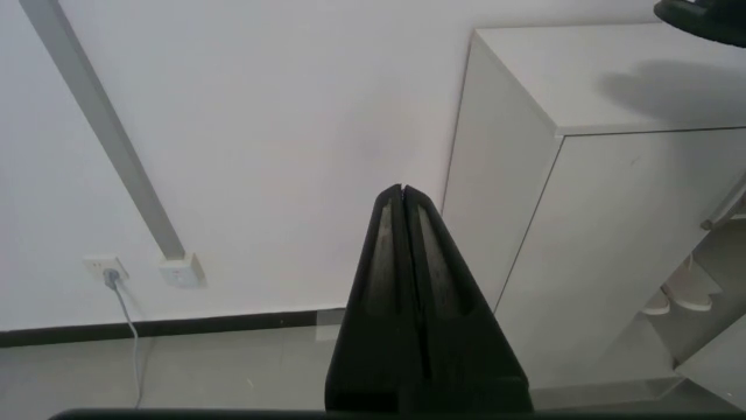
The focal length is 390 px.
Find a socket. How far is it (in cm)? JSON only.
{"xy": [97, 263], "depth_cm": 79.3}
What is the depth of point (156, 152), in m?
0.629
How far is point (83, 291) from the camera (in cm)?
85.5
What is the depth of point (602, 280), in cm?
49.3
